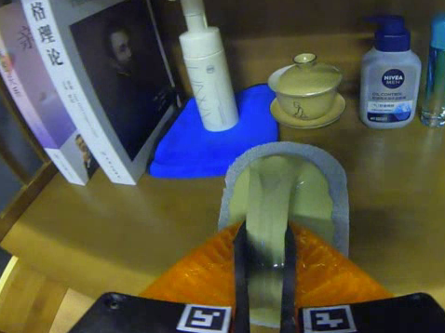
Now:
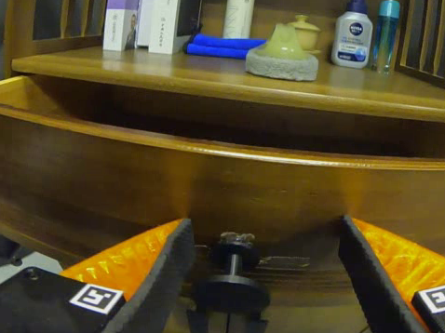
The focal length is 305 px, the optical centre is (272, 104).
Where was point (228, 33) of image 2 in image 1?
[205, 115]
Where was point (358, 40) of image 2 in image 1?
[398, 94]
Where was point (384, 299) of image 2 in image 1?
on the gripper
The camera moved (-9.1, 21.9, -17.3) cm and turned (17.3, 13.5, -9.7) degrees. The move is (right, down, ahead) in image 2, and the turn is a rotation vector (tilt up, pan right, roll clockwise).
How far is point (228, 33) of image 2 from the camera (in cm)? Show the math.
Same point in image 1: (205, 115)
Lens distortion: too large to triangulate
Estimated depth ≈ 46.0 cm
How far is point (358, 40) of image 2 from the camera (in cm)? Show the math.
Same point in image 1: (398, 94)
Lens distortion: too large to triangulate
Estimated depth ≈ 48.0 cm
